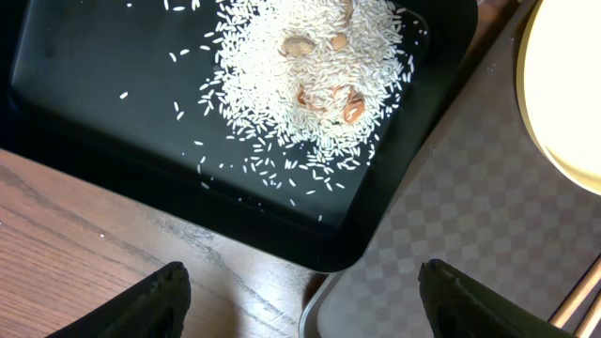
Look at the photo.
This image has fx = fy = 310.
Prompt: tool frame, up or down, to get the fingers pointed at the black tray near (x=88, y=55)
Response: up

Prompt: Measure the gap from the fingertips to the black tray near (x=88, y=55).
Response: roughly 206 mm

